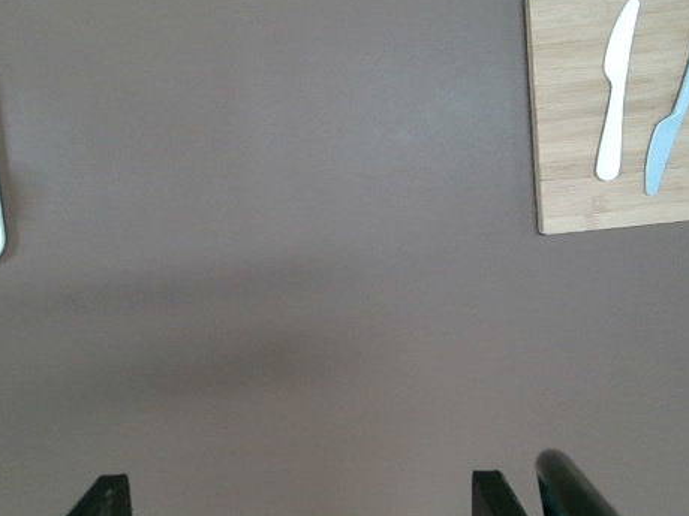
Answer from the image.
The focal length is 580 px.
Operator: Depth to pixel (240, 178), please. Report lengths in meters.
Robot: about 0.606 meters
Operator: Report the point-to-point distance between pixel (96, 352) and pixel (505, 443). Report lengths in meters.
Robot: about 0.463 meters
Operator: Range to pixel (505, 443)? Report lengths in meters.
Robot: about 0.638 meters
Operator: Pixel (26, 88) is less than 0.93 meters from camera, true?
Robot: yes
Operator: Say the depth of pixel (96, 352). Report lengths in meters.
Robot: about 0.631 meters
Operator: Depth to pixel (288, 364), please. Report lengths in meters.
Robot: about 0.630 meters
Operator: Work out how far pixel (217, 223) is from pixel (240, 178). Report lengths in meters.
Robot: about 0.053 meters
